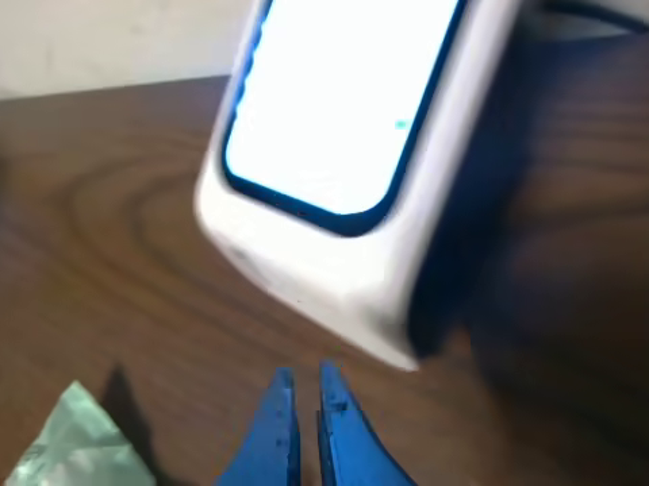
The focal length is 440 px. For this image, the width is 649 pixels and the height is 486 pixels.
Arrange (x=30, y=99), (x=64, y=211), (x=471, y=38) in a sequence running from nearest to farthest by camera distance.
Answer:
(x=471, y=38) < (x=64, y=211) < (x=30, y=99)

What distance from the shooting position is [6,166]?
38.0cm

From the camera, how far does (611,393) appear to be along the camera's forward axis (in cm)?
13.4

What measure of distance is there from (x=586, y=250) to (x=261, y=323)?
127 mm

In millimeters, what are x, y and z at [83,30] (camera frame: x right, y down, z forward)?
(-166, -147, 288)

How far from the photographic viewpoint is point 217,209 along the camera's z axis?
0.484 feet

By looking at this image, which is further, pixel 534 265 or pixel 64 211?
pixel 64 211

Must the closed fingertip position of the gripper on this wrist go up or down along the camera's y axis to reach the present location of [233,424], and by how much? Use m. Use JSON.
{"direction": "down", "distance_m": 0.041}

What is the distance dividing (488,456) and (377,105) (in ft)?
0.367

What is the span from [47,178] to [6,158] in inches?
3.86

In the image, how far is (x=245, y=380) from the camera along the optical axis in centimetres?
18.7

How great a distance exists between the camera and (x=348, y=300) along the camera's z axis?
117 millimetres

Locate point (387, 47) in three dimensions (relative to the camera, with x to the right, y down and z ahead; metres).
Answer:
(0.017, -0.053, 0.119)

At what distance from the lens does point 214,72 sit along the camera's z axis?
11.22 inches

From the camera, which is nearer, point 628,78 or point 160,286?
point 628,78

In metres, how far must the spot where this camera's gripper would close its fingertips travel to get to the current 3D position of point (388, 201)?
0.055

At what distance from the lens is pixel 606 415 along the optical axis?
0.132m

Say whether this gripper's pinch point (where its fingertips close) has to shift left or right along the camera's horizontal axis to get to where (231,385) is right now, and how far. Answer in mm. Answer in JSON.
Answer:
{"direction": "left", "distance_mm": 33}

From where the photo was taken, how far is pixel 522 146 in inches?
6.96

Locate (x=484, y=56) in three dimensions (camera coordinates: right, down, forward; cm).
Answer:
(3.9, -4.6, 10.9)

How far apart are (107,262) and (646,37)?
0.931 feet

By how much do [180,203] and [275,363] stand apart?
0.391ft

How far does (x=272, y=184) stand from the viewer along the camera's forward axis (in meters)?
0.135

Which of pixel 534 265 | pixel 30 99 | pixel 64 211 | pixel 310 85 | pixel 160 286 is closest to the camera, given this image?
pixel 310 85

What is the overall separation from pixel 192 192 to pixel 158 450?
137 mm

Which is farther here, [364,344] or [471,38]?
[364,344]

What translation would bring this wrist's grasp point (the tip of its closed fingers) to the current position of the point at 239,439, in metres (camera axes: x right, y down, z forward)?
(-0.028, 0.046, 0.082)
